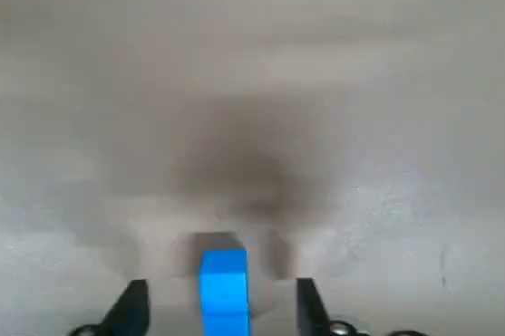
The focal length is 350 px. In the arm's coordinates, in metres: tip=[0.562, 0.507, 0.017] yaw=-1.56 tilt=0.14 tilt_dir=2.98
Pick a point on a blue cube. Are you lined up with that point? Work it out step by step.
Blue cube: at (226, 304)
Where the gripper would land: (224, 288)
Gap right in the picture ≈ 0.002 m
Gap up in the picture ≈ 0.004 m
Picture right, in the arm's axes = (cos(yaw), sin(yaw)) = (cos(-1.56), sin(-1.56)) = (0.011, -1.000)
Picture up, in the arm's axes = (-sin(yaw), cos(yaw)) = (1.000, 0.011)
Move = gap right * picture right + gap up * picture up = 0.002 * (0.011, -1.000) + 0.004 * (1.000, 0.011) = (0.004, -0.002) m
New position = tip + move = (0.562, 0.507) + (0.004, -0.002) = (0.566, 0.505) m
Length of the move = sqrt(0.004^2 + (-0.002)^2) = 0.004 m
Lined up (within 0.02 m)? 0.004 < 0.02, so yes
